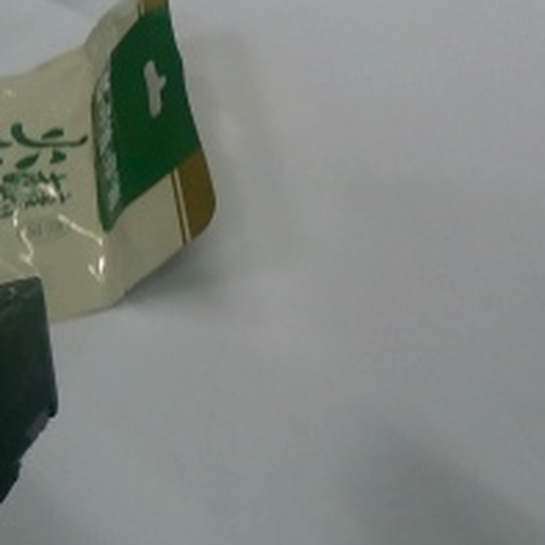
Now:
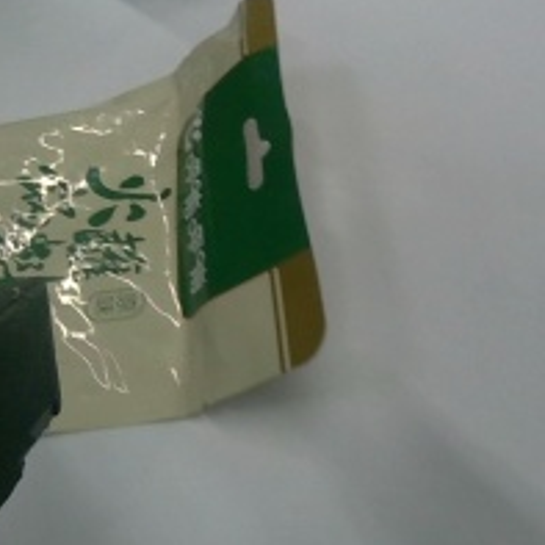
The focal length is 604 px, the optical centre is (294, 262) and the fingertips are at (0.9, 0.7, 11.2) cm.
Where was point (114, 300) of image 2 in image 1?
[43, 226]
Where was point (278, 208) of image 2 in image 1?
[174, 125]
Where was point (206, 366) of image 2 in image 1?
[124, 261]
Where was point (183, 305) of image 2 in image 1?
[104, 223]
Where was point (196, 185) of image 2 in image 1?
[108, 124]
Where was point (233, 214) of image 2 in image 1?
[139, 138]
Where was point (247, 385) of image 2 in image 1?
[158, 263]
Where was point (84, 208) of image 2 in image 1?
[10, 156]
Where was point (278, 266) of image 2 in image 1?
[177, 168]
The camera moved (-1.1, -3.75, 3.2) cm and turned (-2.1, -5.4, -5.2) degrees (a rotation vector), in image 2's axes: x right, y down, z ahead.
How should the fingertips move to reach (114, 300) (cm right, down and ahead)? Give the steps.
Match in image 1: (43, 226)
Lens distortion: small
With the camera's turn undone = (43, 226) rotated by (2.1, 5.4, 5.2) degrees = (112, 186)
Parallax in y = 186 − 300 = -114 px
Pixels from centre = 186 − 262 = -76 px
Depth = (focal length × move down − pixels from centre × move ahead) / parallax = (604 × (-3.75) − (-76) × 3.2) / (-114) = (-2265 − (-243.2)) / (-114) = -2021.8 / (-114) = 17.7 cm
Right of the camera = (x − centre x) × depth / focal length = (114 − 294) × 17.7 / 604 = -5.3 cm
Down from the camera = (y − centre y) × depth / focal length = (300 − 262) × 17.7 / 604 = 1.1 cm
From the fingertips = (right, down, depth) − fingertips = (-5.3, 1.1, 17.7) − (0.9, 0.7, 11.2) = (-6.2, 0.4, 6.5) cm
Between the fingers? no
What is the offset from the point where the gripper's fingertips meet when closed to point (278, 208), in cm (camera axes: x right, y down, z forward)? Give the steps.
Match in image 1: (174, 125)
Lens distortion: small
With the camera's turn undone = (174, 125) rotated by (2.1, 5.4, 5.2) degrees = (245, 96)
Parallax in y = 96 − 208 = -112 px
Pixels from centre = 96 − 262 = -166 px
Depth = (focal length × move down − pixels from centre × move ahead) / parallax = (604 × (-3.75) − (-166) × 3.2) / (-112) = (-2265 − (-531.2)) / (-112) = -1733.8 / (-112) = 15.5 cm
Right of the camera = (x − centre x) × depth / focal length = (278 − 294) × 15.5 / 604 = -0.4 cm
Down from the camera = (y − centre y) × depth / focal length = (208 − 262) × 15.5 / 604 = -1.4 cm
From the fingertips = (right, down, depth) − fingertips = (-0.4, -1.4, 15.5) − (0.9, 0.7, 11.2) = (-1.3, -2.1, 4.3) cm
Between the fingers? no
